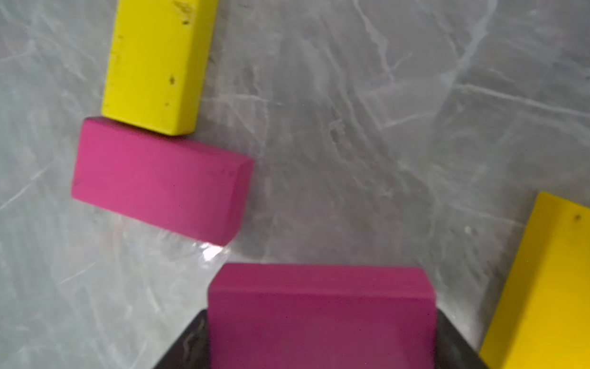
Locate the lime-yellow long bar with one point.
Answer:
[167,1]

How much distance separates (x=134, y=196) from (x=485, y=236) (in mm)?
124

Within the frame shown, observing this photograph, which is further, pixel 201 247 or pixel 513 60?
pixel 201 247

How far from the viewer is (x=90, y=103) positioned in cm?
12.9

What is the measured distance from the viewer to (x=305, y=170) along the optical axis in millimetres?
119

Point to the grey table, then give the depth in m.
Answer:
(407, 64), 0.106 m

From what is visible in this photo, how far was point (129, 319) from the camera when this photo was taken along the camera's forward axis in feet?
0.466

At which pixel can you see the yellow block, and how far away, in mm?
[571,311], 98 mm

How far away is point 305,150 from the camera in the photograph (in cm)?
11.7

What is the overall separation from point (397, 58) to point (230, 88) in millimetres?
61

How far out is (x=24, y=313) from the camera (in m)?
0.151

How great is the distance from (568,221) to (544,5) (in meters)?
0.064

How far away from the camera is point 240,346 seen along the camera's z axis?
0.301 ft

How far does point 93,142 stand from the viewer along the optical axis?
0.115 m

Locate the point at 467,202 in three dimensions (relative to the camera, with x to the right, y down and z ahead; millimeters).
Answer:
(61, 5, 111)

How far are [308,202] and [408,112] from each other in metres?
0.047

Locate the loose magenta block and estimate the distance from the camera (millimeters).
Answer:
(161, 180), 113 millimeters

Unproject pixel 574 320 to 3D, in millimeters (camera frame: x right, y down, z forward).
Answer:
(85, 38, 98)

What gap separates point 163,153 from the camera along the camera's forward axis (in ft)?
0.365

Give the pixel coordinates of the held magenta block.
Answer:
(321, 311)

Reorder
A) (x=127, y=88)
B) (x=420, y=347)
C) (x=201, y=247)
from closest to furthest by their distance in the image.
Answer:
(x=420, y=347), (x=127, y=88), (x=201, y=247)

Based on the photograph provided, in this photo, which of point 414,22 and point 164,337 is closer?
point 414,22
